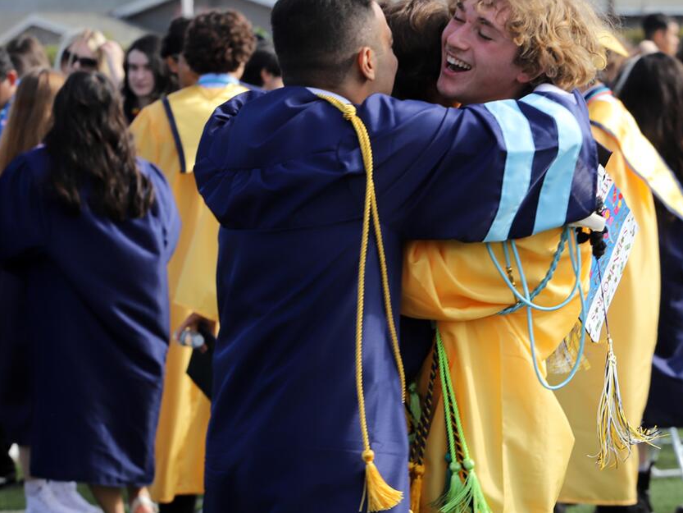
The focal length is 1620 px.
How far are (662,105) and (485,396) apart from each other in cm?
327

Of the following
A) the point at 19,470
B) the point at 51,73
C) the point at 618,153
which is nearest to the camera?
the point at 618,153

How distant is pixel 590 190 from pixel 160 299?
315cm

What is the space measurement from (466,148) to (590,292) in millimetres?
549

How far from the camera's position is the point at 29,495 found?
22.8 feet

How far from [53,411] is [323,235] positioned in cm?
306

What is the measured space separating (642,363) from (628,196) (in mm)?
587

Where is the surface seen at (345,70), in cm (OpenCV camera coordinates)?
(1, -37, 322)

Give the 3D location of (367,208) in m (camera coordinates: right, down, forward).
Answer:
(0.05, -0.09, 3.11)

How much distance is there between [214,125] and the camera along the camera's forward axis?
11.2ft

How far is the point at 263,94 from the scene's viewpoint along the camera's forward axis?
327 cm

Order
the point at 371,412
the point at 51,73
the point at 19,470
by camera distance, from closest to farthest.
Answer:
the point at 371,412 < the point at 51,73 < the point at 19,470

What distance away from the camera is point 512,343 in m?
3.29

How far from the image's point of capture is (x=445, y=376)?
3.27 metres

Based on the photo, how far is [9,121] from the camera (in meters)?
6.71

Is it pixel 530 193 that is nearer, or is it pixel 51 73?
pixel 530 193

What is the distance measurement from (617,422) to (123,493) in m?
4.44

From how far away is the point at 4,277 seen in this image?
7.14 meters

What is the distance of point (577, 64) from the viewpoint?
3.38 metres

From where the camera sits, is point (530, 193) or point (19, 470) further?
point (19, 470)

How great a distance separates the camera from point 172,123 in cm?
666

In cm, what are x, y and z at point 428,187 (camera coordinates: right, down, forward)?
(17, -13, 313)

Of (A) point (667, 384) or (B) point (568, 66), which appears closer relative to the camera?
(B) point (568, 66)
